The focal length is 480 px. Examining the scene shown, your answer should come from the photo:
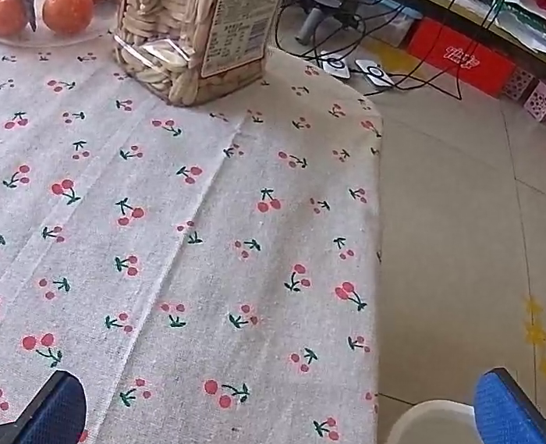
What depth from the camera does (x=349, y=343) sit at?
22.7 cm

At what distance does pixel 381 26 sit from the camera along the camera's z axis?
1.135 meters

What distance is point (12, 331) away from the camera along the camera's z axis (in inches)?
7.06

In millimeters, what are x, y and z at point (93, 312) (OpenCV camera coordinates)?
(-78, 39, 196)

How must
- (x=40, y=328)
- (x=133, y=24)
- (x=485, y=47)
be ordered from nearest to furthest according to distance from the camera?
1. (x=40, y=328)
2. (x=133, y=24)
3. (x=485, y=47)

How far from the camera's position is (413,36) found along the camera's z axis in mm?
1138

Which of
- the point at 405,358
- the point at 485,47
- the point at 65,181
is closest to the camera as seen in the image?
the point at 65,181

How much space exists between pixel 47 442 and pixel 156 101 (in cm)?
24.7

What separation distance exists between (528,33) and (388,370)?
890 millimetres

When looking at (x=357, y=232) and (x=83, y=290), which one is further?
(x=357, y=232)

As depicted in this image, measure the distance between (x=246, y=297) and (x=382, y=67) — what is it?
0.977 m

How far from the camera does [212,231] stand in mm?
241

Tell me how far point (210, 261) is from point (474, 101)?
1.095m

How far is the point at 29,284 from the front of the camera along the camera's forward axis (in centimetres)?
19.5

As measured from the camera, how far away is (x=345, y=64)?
101.6 cm

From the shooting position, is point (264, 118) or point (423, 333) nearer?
point (264, 118)

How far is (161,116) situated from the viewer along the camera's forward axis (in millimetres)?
287

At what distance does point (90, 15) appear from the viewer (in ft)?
1.040

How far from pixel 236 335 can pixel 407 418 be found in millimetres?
122

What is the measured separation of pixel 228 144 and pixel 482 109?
102.2 cm

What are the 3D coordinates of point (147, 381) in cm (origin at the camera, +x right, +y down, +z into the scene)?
(-5.1, 6.4, 18.3)

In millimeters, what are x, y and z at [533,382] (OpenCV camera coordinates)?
(393, 239, 622)

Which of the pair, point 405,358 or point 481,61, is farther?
point 481,61
